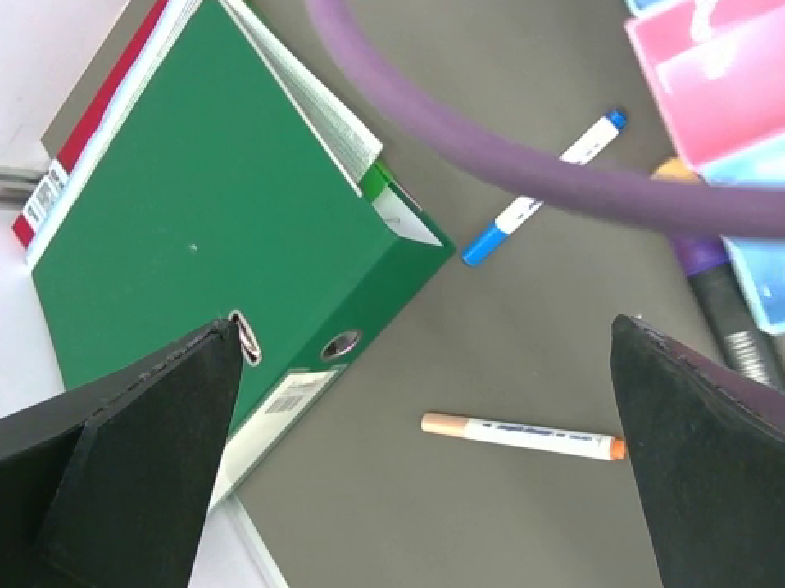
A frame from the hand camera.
Prompt: Which direction, left or right, would a camera pan that heads toward the blue-ended pen @ 603,131?
Response: Right.

Prompt: Of the right or left border of the picture, which does the orange-ended white pen @ 571,443 sit away from?
Response: Left.

Prompt: If a printed copy of the photo were rotated by 180 degrees once, where would the blue-ended pen @ 603,131 be, right or left?
Response: Left.

